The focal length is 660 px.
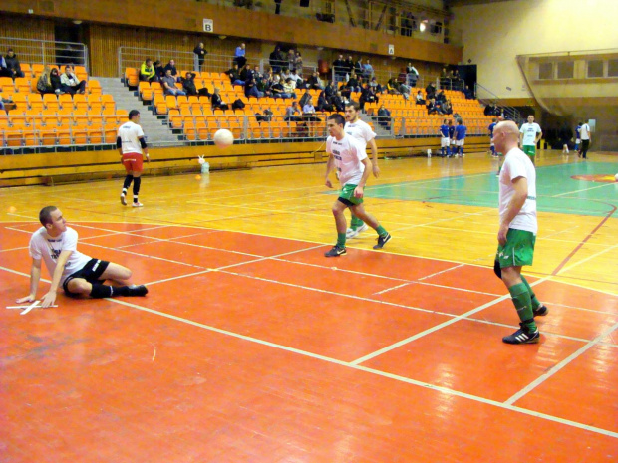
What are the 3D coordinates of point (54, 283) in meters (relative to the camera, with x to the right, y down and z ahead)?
(-2.44, 0.50, 6.30)

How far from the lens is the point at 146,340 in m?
5.48

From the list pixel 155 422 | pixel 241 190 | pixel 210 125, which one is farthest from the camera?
pixel 210 125

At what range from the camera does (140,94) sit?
2341cm

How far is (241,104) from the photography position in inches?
985

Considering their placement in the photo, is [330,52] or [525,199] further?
[330,52]

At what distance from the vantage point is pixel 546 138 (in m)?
42.5

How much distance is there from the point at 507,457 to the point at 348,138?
6.21 metres

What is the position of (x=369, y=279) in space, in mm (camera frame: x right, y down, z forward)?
(696, 552, 7598)

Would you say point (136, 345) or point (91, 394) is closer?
point (91, 394)

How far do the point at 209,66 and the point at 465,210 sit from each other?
19.7 meters

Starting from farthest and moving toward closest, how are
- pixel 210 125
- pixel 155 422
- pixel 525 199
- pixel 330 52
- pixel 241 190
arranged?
pixel 330 52, pixel 210 125, pixel 241 190, pixel 525 199, pixel 155 422

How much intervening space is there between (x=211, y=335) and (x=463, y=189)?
1268cm

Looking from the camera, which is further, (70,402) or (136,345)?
(136,345)

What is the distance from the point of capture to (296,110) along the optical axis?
2720 cm

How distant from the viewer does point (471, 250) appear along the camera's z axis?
30.4 feet

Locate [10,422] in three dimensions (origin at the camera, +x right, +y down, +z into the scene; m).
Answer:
(-1.79, 1.15, 3.94)

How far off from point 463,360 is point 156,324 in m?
2.71

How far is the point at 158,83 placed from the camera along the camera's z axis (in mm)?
24094

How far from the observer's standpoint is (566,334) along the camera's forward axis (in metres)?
5.68

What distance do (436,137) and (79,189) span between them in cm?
2201

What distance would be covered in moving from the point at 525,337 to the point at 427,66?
1592 inches

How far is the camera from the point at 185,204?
13992 millimetres
